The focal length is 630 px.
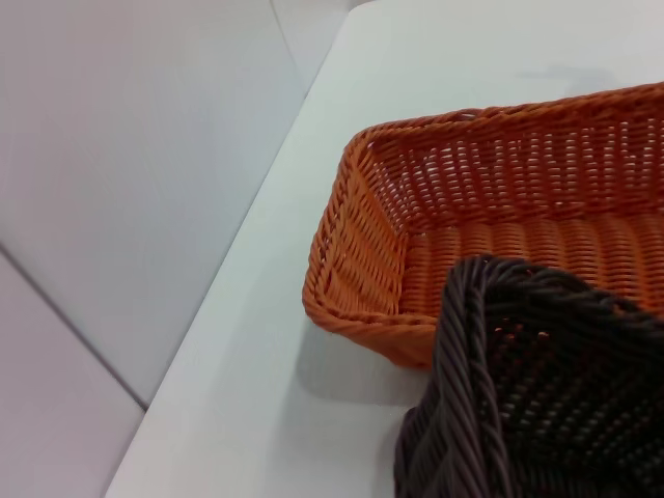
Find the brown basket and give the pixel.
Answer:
(518, 394)

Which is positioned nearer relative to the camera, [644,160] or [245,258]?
[644,160]

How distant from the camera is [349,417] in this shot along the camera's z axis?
45.0 cm

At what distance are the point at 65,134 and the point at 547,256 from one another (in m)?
0.352

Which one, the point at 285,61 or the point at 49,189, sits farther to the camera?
the point at 285,61

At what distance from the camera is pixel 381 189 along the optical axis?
0.520 m

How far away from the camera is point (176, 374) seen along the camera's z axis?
0.546 metres

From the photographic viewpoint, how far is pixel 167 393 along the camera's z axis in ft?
1.761

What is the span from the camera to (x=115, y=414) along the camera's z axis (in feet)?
1.656

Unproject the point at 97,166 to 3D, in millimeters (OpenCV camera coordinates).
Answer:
(-162, -61, 452)

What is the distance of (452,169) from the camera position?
0.509 metres

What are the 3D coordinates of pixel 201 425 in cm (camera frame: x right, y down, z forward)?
(-9.5, 13.5, 49.2)

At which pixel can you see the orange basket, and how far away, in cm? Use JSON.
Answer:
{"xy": [497, 197], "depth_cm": 51.0}

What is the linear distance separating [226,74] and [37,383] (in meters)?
0.327

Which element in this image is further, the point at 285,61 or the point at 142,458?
the point at 285,61

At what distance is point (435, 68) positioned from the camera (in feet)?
2.391

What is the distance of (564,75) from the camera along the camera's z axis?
2.098 ft

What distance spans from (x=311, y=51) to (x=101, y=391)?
0.488m

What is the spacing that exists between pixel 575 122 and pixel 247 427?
1.078ft
